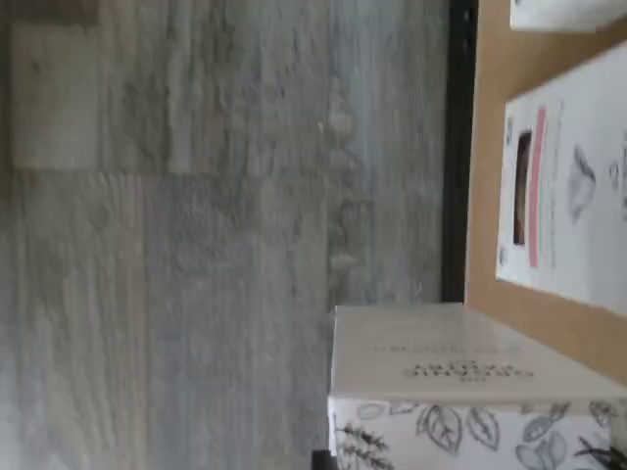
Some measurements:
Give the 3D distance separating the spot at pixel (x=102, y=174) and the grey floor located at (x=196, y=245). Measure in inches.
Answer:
Straight line: 3.5 inches.
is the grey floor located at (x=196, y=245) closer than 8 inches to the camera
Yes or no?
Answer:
No.
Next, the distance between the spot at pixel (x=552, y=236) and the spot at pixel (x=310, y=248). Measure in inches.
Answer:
Roughly 7.8 inches.
